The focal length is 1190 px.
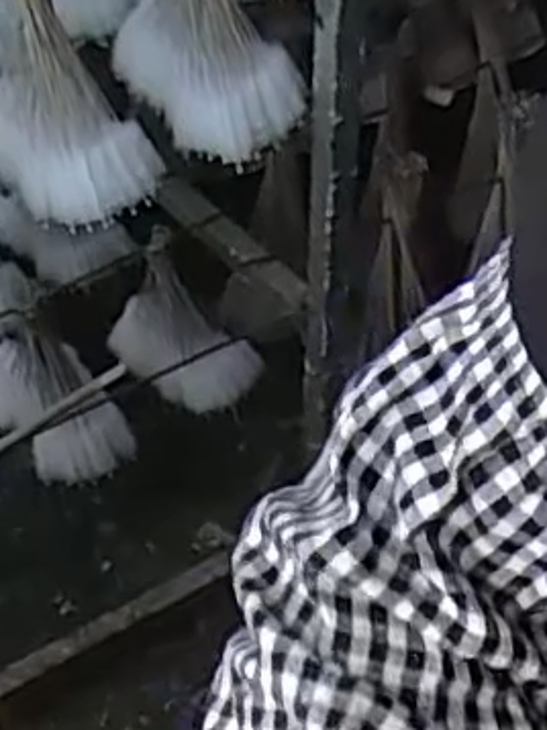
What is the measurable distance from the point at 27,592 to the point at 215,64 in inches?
25.31

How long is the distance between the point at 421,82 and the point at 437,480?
1.208 meters

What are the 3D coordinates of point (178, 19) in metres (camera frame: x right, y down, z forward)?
(-0.078, -0.279, 0.972)

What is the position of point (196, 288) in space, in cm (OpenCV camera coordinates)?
(-9.3, -9.1, 143.2)

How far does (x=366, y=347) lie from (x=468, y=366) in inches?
37.26

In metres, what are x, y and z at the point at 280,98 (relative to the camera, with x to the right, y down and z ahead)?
(0.005, -0.211, 0.958)

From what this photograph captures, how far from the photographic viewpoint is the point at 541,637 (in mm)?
342

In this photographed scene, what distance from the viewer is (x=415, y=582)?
1.058 ft

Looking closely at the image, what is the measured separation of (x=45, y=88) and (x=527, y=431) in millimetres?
668

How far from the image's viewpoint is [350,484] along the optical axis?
0.334m

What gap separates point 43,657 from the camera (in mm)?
1173

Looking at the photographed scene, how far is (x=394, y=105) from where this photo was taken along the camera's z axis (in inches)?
57.04

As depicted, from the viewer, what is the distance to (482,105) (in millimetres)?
1551

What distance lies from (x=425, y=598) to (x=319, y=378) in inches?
34.03

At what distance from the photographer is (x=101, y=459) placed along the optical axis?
3.916 ft

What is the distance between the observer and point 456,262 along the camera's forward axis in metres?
1.663

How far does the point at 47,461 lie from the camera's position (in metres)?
1.182
